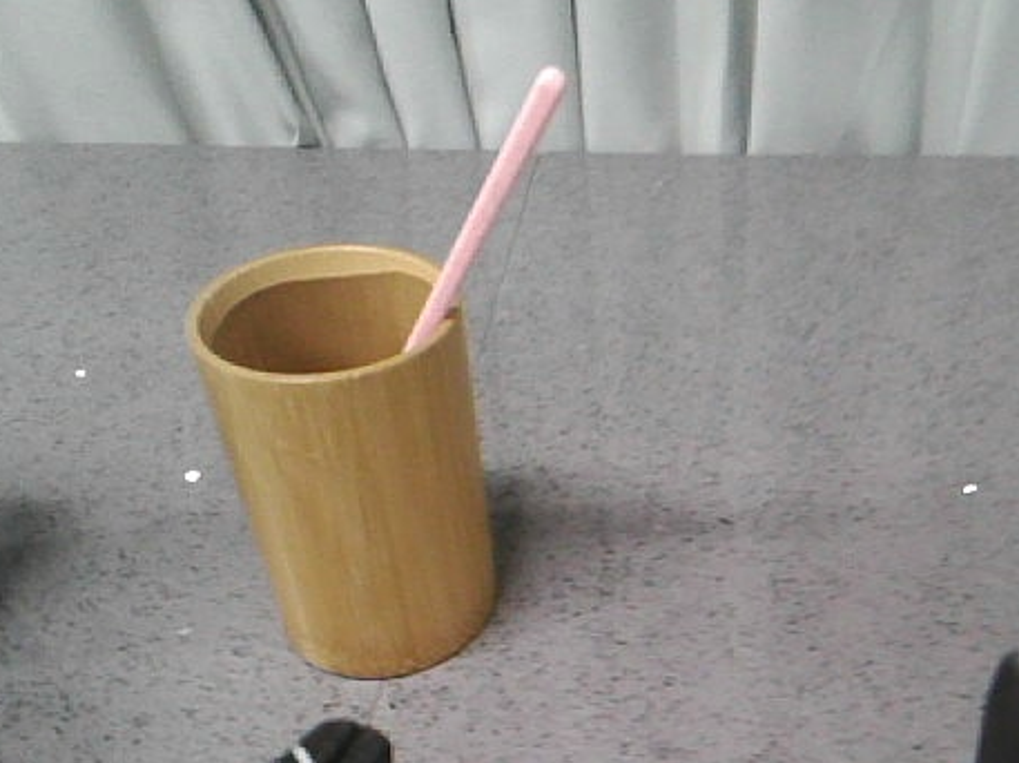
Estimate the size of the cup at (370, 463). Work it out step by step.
Physical size ≈ 15.0 cm
Endpoints: (300, 251), (437, 662)
Size in the image = √((437 − 300)² + (662 − 251)²) = 433 px
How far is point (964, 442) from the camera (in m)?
0.50
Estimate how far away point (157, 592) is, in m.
0.43
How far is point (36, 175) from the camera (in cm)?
71.3
